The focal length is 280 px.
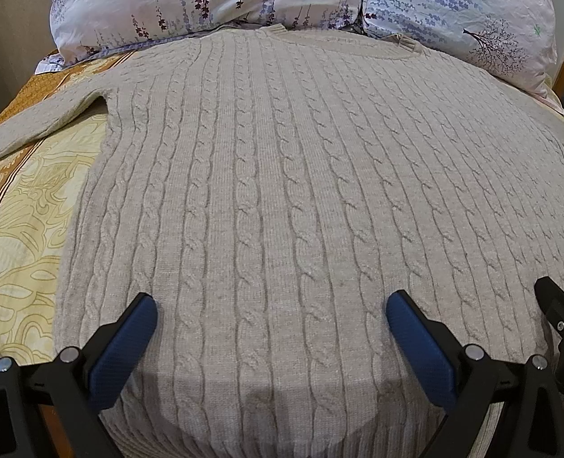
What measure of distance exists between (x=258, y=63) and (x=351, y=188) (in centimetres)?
17.6

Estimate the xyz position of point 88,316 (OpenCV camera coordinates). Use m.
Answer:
(-0.085, 0.040, 0.096)

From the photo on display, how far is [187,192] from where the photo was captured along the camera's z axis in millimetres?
138

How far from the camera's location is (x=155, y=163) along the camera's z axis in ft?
0.489

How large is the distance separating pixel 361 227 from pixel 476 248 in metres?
0.069

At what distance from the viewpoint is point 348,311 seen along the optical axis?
0.105m

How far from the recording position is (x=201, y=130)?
0.168 metres

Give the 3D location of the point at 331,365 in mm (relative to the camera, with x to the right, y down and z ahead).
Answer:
(19, 51, 93)

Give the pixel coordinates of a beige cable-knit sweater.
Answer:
[297,196]

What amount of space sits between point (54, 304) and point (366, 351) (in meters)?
0.142

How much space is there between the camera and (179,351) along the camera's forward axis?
9.4 centimetres

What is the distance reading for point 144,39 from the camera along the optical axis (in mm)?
299

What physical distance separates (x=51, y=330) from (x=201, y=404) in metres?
0.089

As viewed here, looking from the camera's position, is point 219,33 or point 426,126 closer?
point 426,126

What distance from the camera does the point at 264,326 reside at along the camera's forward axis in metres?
0.101

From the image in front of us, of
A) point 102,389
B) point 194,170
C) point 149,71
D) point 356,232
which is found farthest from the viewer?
point 149,71

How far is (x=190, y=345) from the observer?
0.315 ft

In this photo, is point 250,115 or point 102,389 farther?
point 250,115
